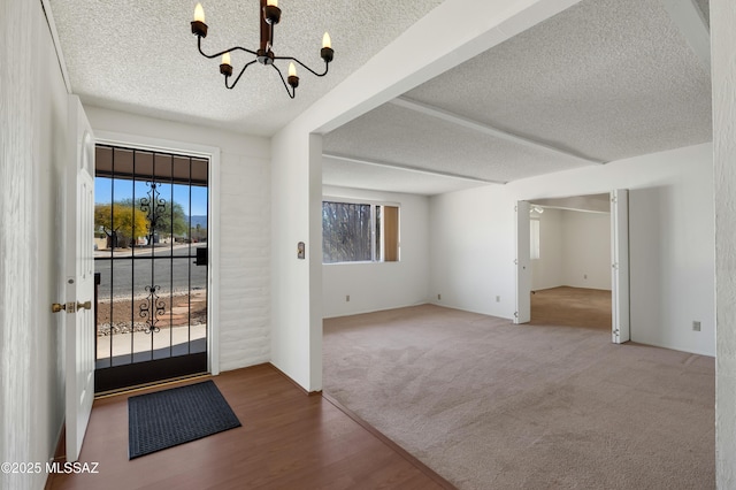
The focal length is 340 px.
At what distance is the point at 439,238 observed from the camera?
740 centimetres

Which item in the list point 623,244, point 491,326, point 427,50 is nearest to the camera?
point 427,50

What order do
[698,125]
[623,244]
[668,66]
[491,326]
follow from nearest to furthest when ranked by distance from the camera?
[668,66] → [698,125] → [623,244] → [491,326]

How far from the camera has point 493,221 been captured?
6309 mm

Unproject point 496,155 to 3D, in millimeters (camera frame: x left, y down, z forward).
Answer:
(-1639, -1139, 4316)

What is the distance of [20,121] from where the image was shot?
1.14m

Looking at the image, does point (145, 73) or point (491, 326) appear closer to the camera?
point (145, 73)

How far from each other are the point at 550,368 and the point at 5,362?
3.97 m

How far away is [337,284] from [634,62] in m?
5.03

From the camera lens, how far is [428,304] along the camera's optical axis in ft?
24.4

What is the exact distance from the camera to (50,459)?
6.16ft

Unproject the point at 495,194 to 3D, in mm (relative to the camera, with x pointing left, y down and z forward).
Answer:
(-2366, -931, 6289)

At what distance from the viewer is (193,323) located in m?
4.96

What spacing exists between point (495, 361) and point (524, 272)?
2.37m

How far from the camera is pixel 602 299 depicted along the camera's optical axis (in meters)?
7.64

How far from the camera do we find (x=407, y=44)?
1.89 meters

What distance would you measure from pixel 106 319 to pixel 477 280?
20.1ft

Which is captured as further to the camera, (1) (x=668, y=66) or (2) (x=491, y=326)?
(2) (x=491, y=326)

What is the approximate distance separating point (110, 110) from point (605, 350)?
5763 millimetres

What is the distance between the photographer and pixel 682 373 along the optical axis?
3.34 metres

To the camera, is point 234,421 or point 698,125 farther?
point 698,125

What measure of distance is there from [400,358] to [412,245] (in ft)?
12.4

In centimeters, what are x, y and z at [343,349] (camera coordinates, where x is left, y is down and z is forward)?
(31, 130, 421)
